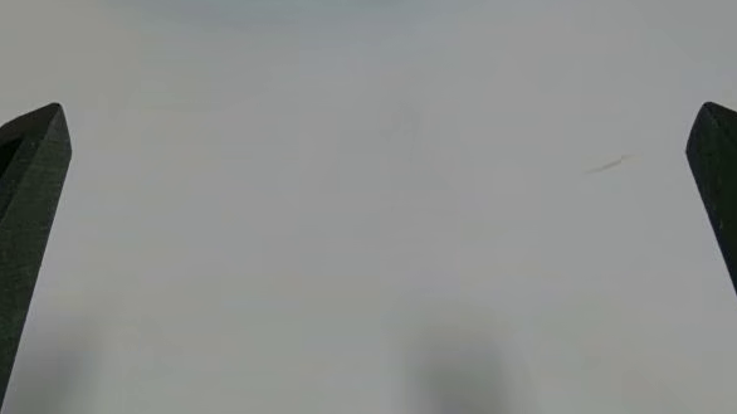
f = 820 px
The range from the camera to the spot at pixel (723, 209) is 11 cm.
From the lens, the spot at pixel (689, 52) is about 31 cm away.
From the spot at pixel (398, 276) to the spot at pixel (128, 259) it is 8 cm.
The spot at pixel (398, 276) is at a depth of 23 cm.
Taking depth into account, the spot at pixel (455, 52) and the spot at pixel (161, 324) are 15 cm apart.
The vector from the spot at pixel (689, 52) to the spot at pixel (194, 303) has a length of 21 cm.
